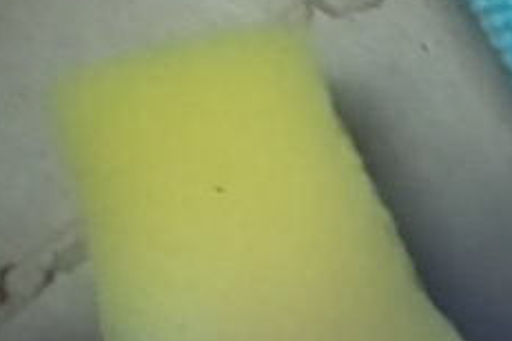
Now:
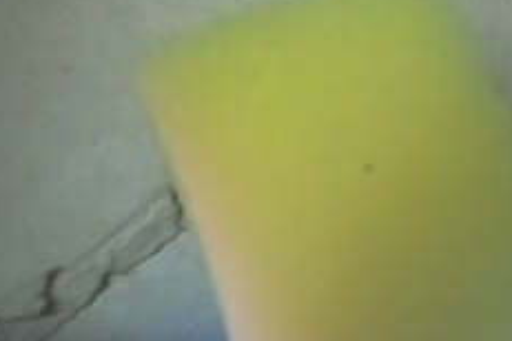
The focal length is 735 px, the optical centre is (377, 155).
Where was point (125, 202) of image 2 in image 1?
[70, 210]
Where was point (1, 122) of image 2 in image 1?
out of view
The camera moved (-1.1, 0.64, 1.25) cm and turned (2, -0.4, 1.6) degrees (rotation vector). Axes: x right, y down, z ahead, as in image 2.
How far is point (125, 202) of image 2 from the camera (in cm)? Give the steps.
Match in image 1: (70, 210)
Lens distortion: small
Corrected for the turn = (70, 210) rotated by (-2, 0.4, -1.6) degrees = (77, 244)
Shift in x = 77 - 125 = -48 px
Pixels from centre = 77 - 377 = -300 px
Depth = (focal length × move right - pixels from centre × move ahead) / shift = (735 × (-1.1) - (-300) × 1.25) / (-48) = (-808.5 - (-375)) / (-48) = -433.5 / (-48) = 9.0 cm
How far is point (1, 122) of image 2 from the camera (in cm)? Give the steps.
Match in image 1: out of view, so can't triangulate
Estimated depth ≈ 8.5 cm
